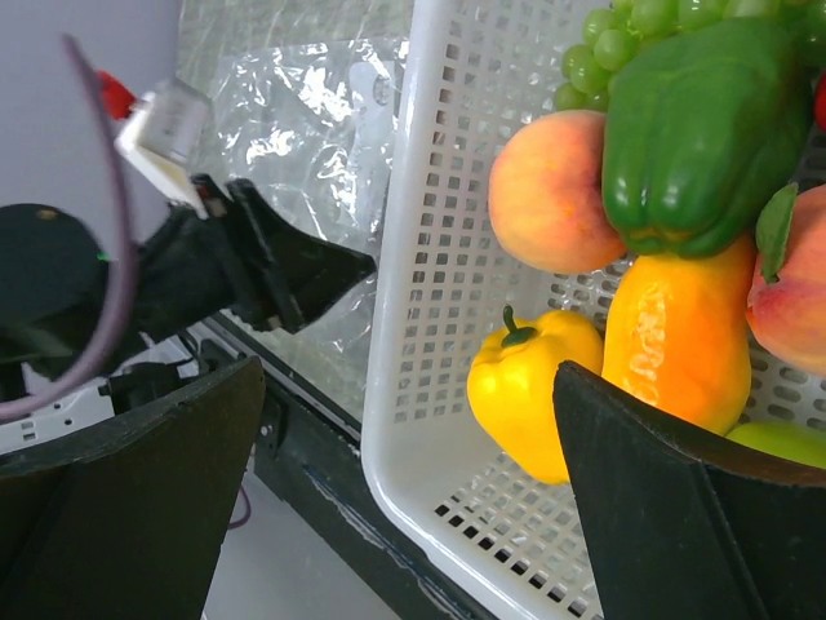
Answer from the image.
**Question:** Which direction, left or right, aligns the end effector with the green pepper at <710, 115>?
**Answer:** Right.

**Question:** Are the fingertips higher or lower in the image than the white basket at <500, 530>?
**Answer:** Higher.

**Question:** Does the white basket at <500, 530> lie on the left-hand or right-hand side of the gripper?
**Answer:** Right.

